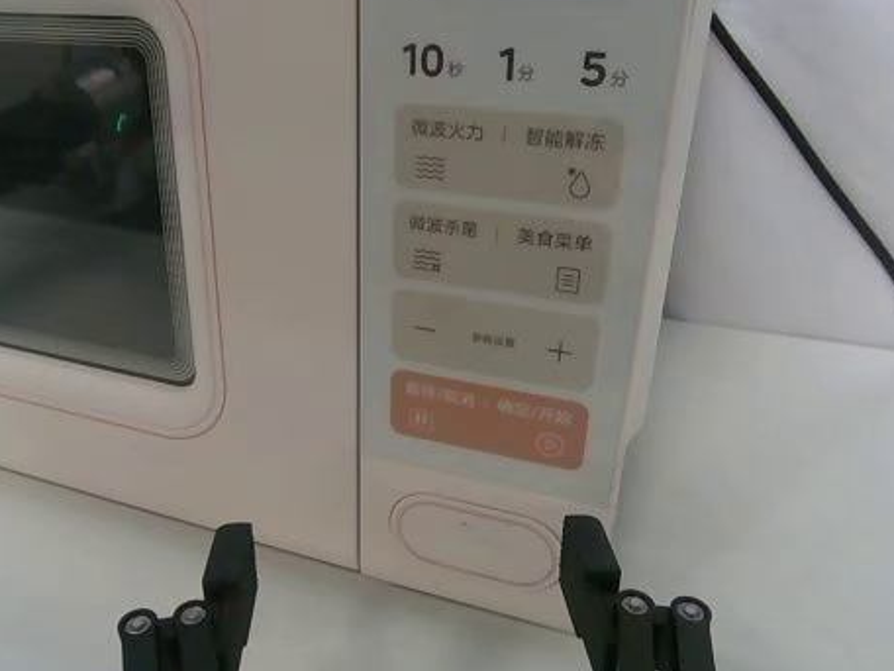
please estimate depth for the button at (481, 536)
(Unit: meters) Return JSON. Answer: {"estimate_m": 0.251}
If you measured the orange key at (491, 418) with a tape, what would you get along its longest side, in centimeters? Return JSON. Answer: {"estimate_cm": 5.9}
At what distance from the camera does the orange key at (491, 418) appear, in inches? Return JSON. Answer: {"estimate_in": 9.1}
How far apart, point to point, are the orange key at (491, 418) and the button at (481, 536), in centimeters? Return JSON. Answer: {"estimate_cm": 4.6}
